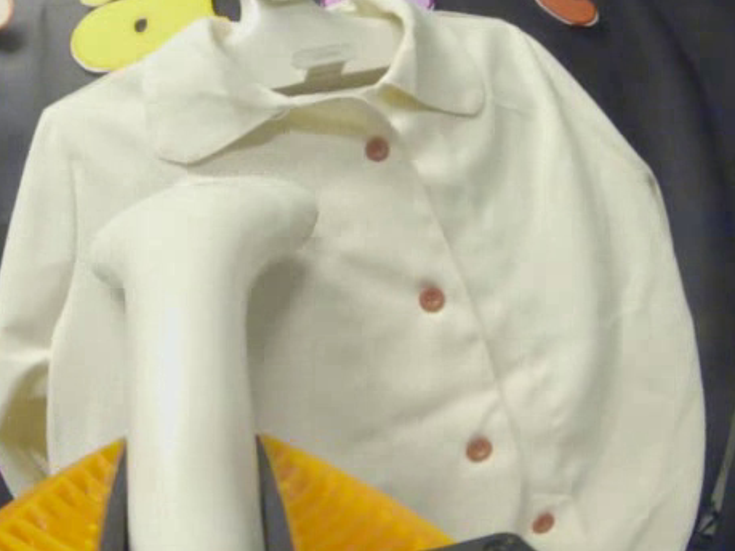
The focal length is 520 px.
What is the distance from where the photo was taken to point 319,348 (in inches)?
10.26

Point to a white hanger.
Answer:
(308, 42)

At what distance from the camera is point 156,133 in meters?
0.27

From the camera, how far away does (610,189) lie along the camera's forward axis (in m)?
0.34

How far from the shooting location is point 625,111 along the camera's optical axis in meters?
0.80

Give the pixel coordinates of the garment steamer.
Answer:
(188, 375)

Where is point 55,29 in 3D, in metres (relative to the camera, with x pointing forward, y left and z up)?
(0.580, 0.430, 0.412)

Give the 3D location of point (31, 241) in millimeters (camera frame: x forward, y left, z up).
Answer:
(242, 180, 19)

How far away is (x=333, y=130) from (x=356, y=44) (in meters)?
0.10

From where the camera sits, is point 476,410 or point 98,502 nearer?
point 98,502

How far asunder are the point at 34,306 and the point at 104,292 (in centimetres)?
4.0

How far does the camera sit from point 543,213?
31.6 centimetres

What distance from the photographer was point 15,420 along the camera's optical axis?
210 mm

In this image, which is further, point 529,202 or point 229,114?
point 529,202

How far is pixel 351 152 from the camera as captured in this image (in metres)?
0.29

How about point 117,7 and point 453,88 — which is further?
point 117,7

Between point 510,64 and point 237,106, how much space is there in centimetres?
22.1

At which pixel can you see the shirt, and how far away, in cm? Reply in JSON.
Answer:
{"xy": [444, 293], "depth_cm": 28.3}

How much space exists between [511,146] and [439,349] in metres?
0.16

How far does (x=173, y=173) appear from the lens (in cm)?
26.6
